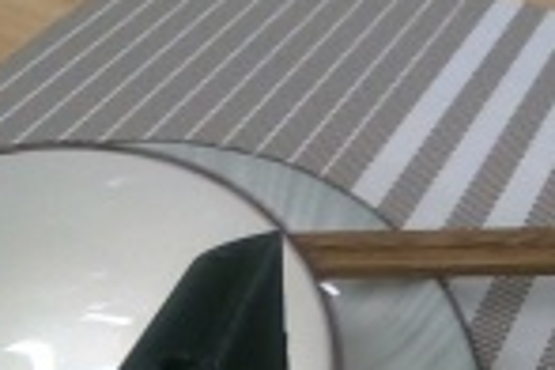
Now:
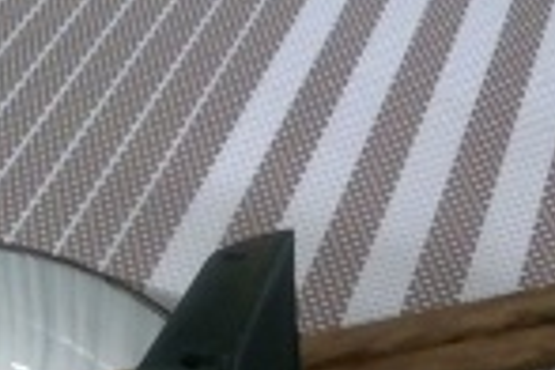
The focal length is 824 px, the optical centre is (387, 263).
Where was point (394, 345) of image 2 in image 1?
[520, 242]
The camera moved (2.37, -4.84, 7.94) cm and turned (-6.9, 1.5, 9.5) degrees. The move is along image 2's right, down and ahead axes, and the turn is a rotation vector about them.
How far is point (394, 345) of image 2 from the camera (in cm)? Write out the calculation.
Match in image 1: (520, 242)
Lens distortion: small
Corrected for the turn = (520, 242) rotated by (6.9, -1.5, -9.5) degrees = (486, 122)
Parallax in y = 122 - 345 = -223 px
Pixels from centre = 122 - 263 = -141 px
Depth = (focal length * move down - pixels from centre * move ahead) / parallax = (824 * (-4.84) - (-141) * 7.94) / (-223) = (-3988.16 - (-1119.54)) / (-223) = -2868.62 / (-223) = 12.9 cm
